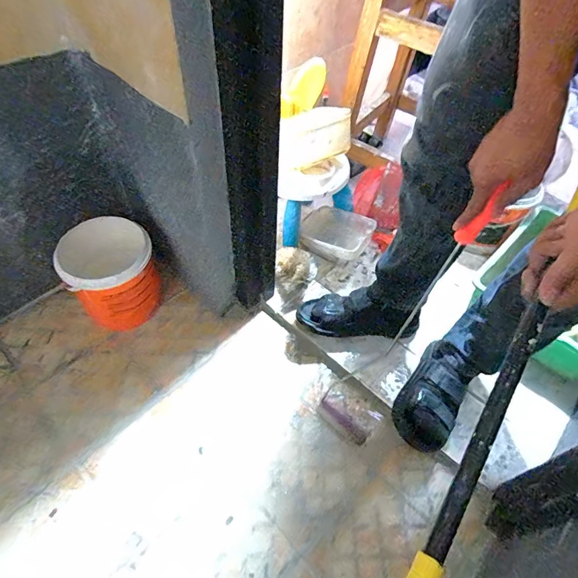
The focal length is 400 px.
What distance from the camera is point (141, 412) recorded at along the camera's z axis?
0.839 m

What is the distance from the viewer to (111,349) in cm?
92.6

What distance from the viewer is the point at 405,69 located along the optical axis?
1.302 metres

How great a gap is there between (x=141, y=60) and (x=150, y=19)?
0.185 ft

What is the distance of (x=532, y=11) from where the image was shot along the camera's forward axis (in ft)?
1.366

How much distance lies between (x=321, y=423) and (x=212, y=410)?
0.233 metres

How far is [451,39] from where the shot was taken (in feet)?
1.681

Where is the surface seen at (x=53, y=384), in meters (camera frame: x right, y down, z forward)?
(-0.519, 0.209, 0.876)

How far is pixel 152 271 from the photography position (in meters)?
0.933

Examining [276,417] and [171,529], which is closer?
[171,529]

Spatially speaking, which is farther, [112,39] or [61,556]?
[61,556]

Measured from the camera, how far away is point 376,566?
68.5cm

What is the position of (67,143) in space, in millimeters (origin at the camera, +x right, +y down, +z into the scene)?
(-475, -312, 853)

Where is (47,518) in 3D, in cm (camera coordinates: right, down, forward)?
(-43.0, 40.9, 70.9)

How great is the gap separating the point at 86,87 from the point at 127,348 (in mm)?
561

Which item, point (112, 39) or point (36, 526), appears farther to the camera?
point (36, 526)

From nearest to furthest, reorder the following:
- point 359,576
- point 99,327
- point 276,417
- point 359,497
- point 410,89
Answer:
1. point 359,576
2. point 359,497
3. point 276,417
4. point 99,327
5. point 410,89

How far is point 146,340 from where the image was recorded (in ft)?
3.099

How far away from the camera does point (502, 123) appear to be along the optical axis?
1.654 feet

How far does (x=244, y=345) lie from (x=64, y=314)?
45.1 centimetres

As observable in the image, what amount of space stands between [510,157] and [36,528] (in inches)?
37.47

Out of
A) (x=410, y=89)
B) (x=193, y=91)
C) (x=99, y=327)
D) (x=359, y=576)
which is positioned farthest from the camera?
(x=410, y=89)

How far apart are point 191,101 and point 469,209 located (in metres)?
0.422
